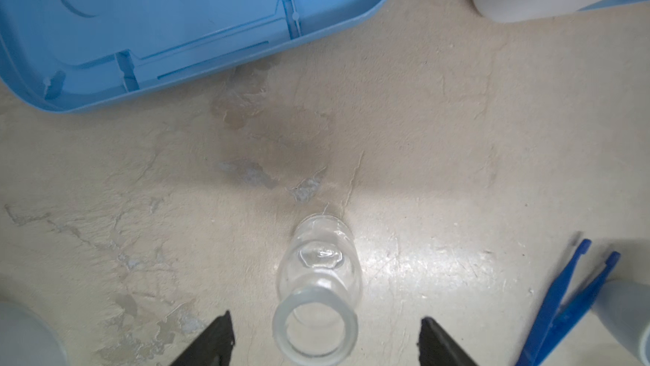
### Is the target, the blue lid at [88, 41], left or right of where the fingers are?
Easy: left.

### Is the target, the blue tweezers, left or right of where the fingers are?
Easy: right.

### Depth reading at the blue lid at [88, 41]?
Depth: 15.1 centimetres.

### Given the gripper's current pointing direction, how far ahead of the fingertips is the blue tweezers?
Looks like 5.6 centimetres.

